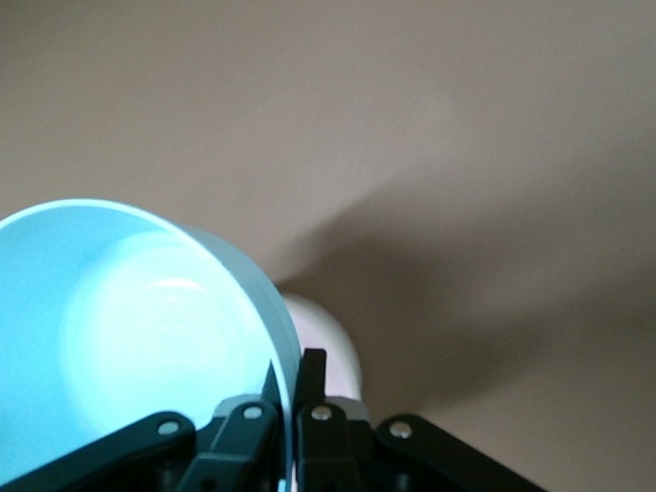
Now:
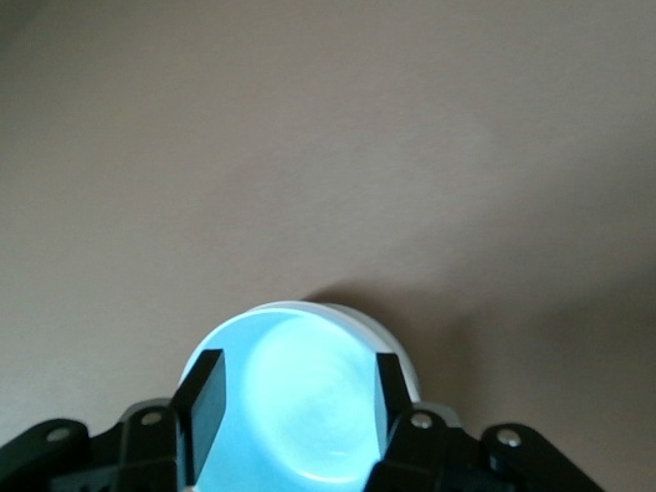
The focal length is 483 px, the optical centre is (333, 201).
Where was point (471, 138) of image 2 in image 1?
[432, 99]
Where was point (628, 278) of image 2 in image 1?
[566, 235]
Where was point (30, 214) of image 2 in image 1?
[1, 158]
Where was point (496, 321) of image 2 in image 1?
[445, 272]
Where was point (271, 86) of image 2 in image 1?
[246, 41]
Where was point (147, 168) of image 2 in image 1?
[121, 116]
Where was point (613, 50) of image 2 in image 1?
[566, 22]
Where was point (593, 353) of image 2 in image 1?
[531, 303]
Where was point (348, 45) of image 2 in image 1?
[322, 5]
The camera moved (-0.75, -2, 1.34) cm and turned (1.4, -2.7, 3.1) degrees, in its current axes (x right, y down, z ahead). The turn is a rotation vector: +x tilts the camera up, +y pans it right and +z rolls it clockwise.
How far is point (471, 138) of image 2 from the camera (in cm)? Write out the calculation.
In image 1: (432, 99)
Lens distortion: small
Without the rotation = (432, 99) rotated by (-1.4, 2.7, -3.1) degrees = (450, 104)
Shift in y = 104 − 138 = -34 px
Pixels from centre = 104 − 201 = -97 px
Depth = (focal length × move down − pixels from centre × move ahead) ÷ shift = (483 × (-2) − (-97) × 1.34) ÷ (-34) = (-966 − (-129.98)) ÷ (-34) = -836.02 ÷ (-34) = 24.6 cm
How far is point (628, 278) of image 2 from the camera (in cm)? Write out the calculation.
In image 1: (566, 235)
Lens distortion: small
Without the rotation = (566, 235) rotated by (-1.4, 2.7, -3.1) degrees = (597, 234)
Shift in y = 234 − 278 = -44 px
Pixels from centre = 234 − 201 = 33 px
Depth = (focal length × move down − pixels from centre × move ahead) ÷ shift = (483 × (-2) − 33 × 1.34) ÷ (-44) = (-966 − 44.22) ÷ (-44) = -1010.22 ÷ (-44) = 23.0 cm
